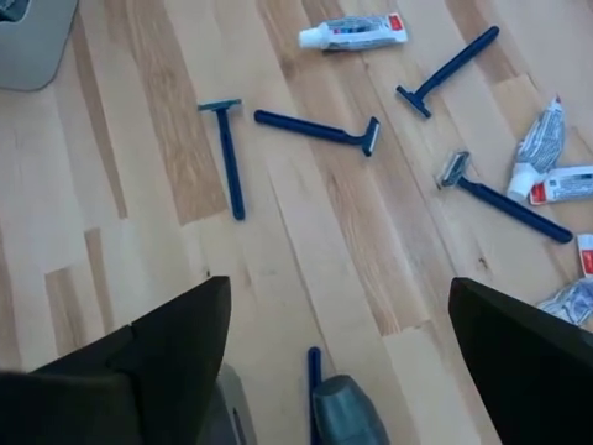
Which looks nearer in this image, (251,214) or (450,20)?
(251,214)

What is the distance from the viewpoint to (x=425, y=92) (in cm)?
36.1

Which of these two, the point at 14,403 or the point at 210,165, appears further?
the point at 210,165

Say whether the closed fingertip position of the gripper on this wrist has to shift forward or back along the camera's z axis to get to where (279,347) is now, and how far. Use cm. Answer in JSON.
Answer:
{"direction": "forward", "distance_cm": 22.2}

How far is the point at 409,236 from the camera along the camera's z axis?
343 mm

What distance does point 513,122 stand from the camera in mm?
359

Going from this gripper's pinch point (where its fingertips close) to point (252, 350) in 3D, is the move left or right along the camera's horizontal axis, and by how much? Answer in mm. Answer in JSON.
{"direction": "left", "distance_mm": 49}

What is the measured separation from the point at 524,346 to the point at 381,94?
0.337 metres

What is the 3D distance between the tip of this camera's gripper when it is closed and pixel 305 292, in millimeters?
235

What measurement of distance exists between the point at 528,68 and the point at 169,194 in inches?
13.96

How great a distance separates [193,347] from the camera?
80 mm

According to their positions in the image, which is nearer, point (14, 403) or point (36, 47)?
point (14, 403)

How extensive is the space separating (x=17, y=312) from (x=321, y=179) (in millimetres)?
296

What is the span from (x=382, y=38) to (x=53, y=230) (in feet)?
1.168

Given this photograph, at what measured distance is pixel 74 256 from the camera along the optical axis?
0.365 m

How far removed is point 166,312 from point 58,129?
1.293ft

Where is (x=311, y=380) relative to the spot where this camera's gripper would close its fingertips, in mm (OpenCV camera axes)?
(0, 107, 211)

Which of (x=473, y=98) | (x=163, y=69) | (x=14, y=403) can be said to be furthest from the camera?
(x=163, y=69)

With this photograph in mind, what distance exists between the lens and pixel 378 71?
1.254ft

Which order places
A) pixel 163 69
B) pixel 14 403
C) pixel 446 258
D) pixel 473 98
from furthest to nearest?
pixel 163 69, pixel 473 98, pixel 446 258, pixel 14 403

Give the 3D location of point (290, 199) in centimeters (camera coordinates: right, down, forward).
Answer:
(-0.5, -2.0, 36.0)

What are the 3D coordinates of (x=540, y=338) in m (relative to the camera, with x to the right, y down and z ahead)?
(0.043, 0.021, 0.070)

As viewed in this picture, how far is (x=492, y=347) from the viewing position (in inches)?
3.32

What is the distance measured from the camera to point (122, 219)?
370 mm

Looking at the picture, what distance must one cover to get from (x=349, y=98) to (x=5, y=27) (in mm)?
303

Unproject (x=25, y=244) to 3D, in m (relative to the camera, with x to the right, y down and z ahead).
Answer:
(-0.251, 0.020, 0.372)

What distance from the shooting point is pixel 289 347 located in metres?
0.330
